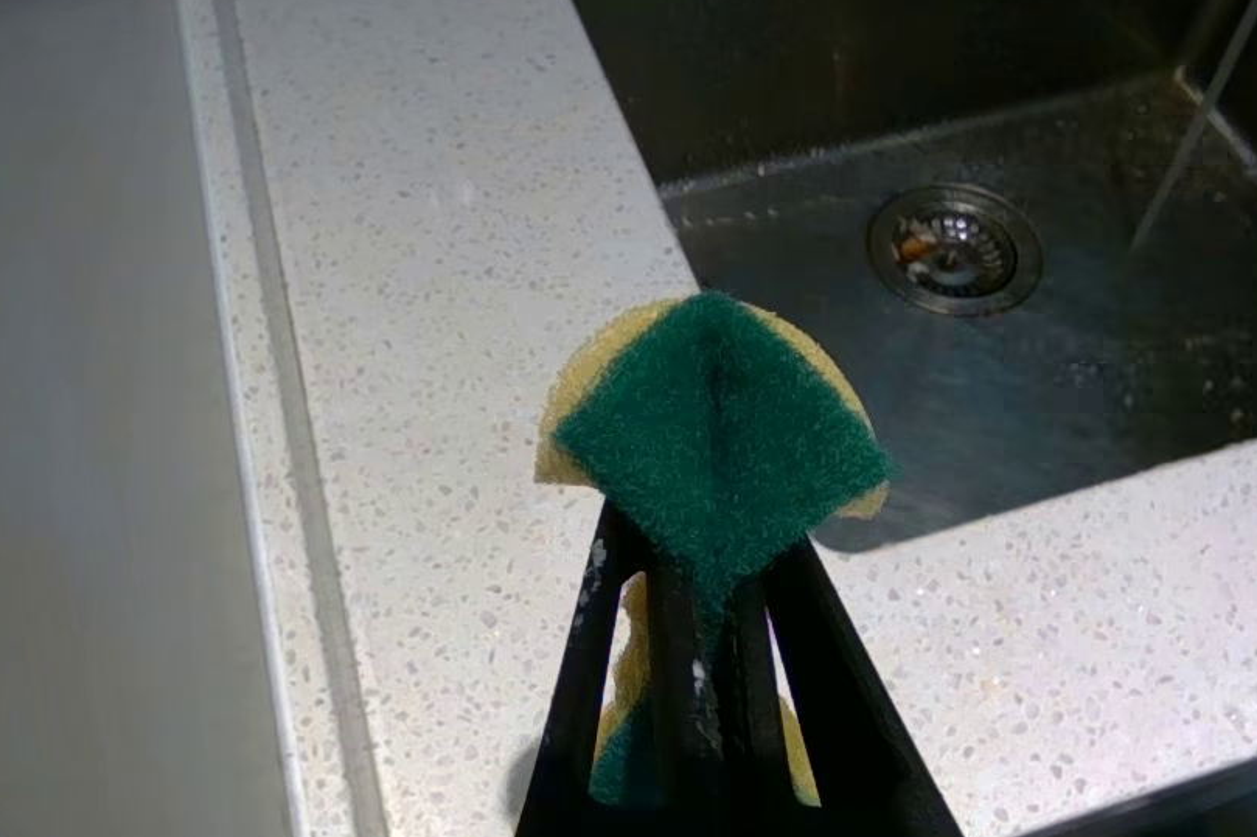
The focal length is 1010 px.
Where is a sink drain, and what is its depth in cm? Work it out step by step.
Pixel: (954, 247)
Endpoints: (869, 250), (1040, 250)
Size in pixels = 1040 - 869 = 171 px
Real size ≈ 11.8 cm
Distance = focal length * real size / size in pixels = 1010 * 11.8 / 171 = 69.7 cm
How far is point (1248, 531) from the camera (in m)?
0.34
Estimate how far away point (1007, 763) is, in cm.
30.0
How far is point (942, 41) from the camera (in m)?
0.67
